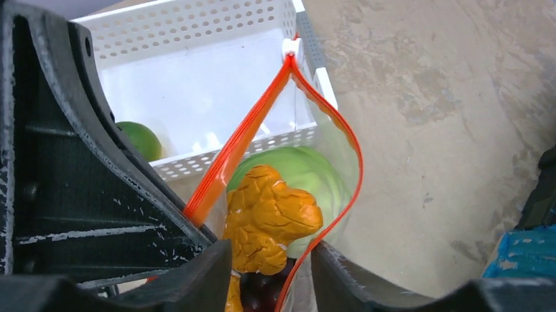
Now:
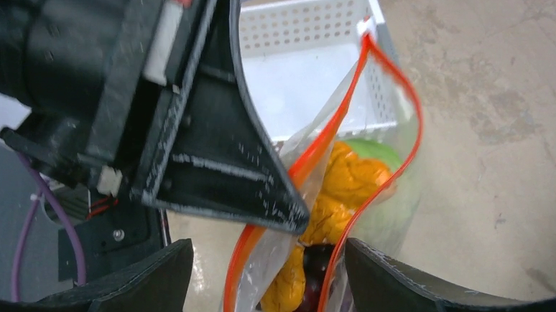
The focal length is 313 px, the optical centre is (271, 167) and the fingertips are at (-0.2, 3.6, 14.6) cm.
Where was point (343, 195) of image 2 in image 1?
[271, 229]
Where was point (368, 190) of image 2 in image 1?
[295, 226]
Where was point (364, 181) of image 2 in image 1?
[290, 216]
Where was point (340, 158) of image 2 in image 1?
[267, 188]
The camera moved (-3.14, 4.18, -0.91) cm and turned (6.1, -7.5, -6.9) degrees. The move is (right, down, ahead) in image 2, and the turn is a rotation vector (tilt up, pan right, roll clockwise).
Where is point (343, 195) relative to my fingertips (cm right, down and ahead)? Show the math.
Same point in image 1: (271, 229)
Lens distortion: small
With the camera's turn undone = (271, 229) rotated by (-6.1, 7.5, 6.9) degrees = (303, 267)
Parallax in y = 267 − 195 = 72 px
Pixels from centre = 267 − 167 = 100 px
Depth = (focal length × move down − pixels from centre × move ahead) ÷ parallax = (313 × 4.18 − 100 × (-0.91)) ÷ 72 = (1308.34 − (-91)) ÷ 72 = 1399.34 ÷ 72 = 19.4 cm
Right of the camera = (x − centre x) × depth ÷ focal length = (343 − 271) × 19.4 ÷ 313 = 4.5 cm
Down from the camera = (y − centre y) × depth ÷ focal length = (195 − 167) × 19.4 ÷ 313 = 1.7 cm
Offset = (right, down, depth) − fingertips = (4.5, 1.7, 19.4) − (-0.2, 3.6, 14.6) = (4.7, -1.9, 4.8) cm
If I closed now, would that point be between the fingertips? no
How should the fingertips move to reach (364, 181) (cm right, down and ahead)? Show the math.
Same point in image 1: (290, 216)
Lens distortion: small
With the camera's turn undone = (290, 216) rotated by (-6.1, 7.5, 6.9) degrees = (324, 256)
Parallax in y = 256 − 181 = 75 px
Pixels from centre = 256 − 167 = 89 px
Depth = (focal length × move down − pixels from centre × move ahead) ÷ parallax = (313 × 4.18 − 89 × (-0.91)) ÷ 75 = (1308.34 − (-80.99)) ÷ 75 = 1389.33 ÷ 75 = 18.5 cm
Right of the camera = (x − centre x) × depth ÷ focal length = (364 − 271) × 18.5 ÷ 313 = 5.5 cm
Down from the camera = (y − centre y) × depth ÷ focal length = (181 − 167) × 18.5 ÷ 313 = 0.8 cm
Offset = (right, down, depth) − fingertips = (5.5, 0.8, 18.5) − (-0.2, 3.6, 14.6) = (5.7, -2.8, 3.9) cm
If I closed now, would that point be between the fingertips? no
